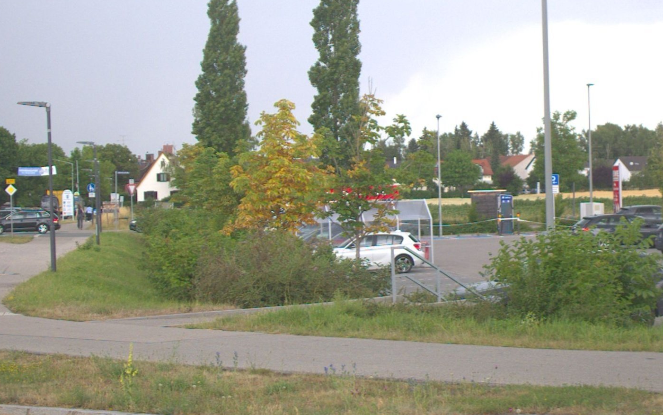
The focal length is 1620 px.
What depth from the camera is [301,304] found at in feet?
67.6

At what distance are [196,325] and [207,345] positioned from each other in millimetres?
3141

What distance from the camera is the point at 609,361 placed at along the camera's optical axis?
15094 mm

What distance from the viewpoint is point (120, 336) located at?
63.9ft

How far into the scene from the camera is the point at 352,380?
13.8 metres

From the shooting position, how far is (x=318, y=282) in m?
25.8

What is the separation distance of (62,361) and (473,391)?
5.01 metres

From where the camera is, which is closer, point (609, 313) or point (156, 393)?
point (156, 393)

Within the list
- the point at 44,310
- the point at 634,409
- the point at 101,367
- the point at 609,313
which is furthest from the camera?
the point at 44,310

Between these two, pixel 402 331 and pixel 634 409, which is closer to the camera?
pixel 634 409

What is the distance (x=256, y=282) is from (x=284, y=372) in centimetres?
1060

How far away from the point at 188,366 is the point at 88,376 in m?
0.92

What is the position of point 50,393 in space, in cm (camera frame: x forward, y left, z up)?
(1344, 233, -153)

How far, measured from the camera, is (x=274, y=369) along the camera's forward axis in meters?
14.8

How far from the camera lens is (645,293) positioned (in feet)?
77.0

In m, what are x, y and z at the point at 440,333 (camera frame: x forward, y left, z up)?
(18.33, -1.23, -1.41)

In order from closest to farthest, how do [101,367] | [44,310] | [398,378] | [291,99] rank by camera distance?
[398,378] → [101,367] → [44,310] → [291,99]

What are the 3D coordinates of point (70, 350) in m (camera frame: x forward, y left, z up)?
(17.47, 2.81, -1.53)

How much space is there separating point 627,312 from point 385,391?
28.1 feet

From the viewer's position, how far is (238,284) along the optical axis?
26.8m

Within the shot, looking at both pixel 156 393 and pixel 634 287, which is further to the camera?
pixel 634 287

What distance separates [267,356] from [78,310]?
8.60m

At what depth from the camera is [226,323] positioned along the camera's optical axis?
20.7 m
